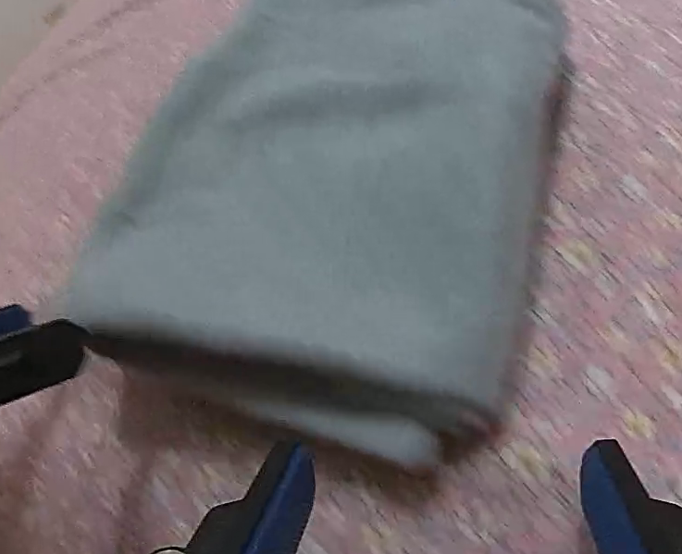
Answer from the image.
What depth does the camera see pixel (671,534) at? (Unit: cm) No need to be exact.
7 cm or so.

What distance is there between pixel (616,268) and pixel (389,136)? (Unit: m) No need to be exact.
Somewhere around 0.08 m.

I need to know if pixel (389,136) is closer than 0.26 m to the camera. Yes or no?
Yes

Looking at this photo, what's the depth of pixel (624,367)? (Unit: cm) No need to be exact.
That's 15 cm.

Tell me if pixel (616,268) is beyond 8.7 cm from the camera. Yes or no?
Yes

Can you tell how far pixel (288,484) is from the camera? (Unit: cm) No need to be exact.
Somewhere near 11 cm.

